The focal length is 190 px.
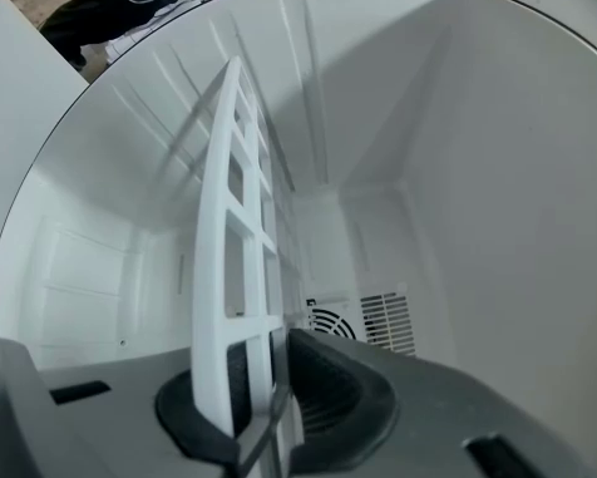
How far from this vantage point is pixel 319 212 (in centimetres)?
22.4

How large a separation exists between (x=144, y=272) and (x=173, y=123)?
0.707 ft

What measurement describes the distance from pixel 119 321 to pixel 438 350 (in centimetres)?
39.1

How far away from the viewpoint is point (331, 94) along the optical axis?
11.9 centimetres

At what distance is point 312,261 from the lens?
0.206 meters

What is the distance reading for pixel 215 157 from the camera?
6.4 cm

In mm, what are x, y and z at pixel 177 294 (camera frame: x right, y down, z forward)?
(-158, 74, 214)

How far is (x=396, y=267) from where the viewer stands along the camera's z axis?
0.189 m

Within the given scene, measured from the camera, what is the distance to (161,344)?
0.635ft

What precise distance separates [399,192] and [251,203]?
0.195 meters

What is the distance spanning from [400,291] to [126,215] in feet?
1.118

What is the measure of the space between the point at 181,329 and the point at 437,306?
29.3 centimetres

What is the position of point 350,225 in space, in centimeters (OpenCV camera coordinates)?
(5.9, -1.6, 21.3)

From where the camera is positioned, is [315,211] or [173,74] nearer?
[173,74]

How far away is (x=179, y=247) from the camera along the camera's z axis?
0.772 feet

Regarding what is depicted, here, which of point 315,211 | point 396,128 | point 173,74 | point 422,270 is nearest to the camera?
point 173,74

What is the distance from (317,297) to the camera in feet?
0.626

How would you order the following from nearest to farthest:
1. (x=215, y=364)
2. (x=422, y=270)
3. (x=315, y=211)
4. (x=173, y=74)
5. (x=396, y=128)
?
1. (x=215, y=364)
2. (x=173, y=74)
3. (x=396, y=128)
4. (x=422, y=270)
5. (x=315, y=211)

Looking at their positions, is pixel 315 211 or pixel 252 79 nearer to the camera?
pixel 252 79

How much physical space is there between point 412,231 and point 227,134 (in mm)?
204

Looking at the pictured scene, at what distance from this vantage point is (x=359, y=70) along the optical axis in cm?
10.2

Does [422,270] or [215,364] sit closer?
[215,364]

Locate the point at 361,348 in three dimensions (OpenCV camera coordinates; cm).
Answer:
(2.7, 4.5, 7.1)
